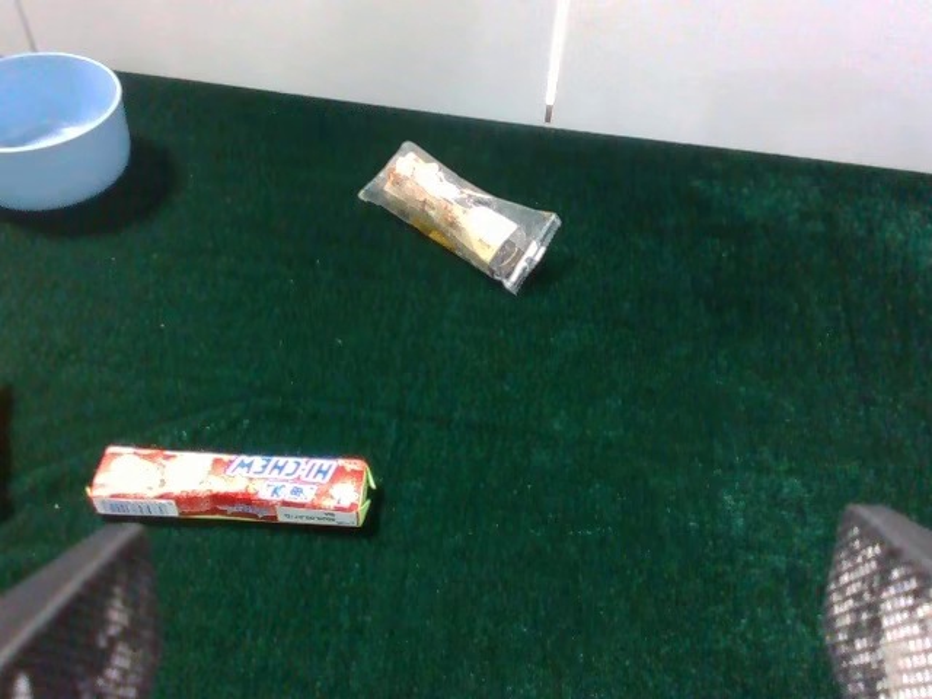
What size is the bar along its longest edge (centimeters)? No need to be exact.
About 13 cm.

Jaw opening for the bar (centimeters)? No need to be exact.
I'd say 3 cm.

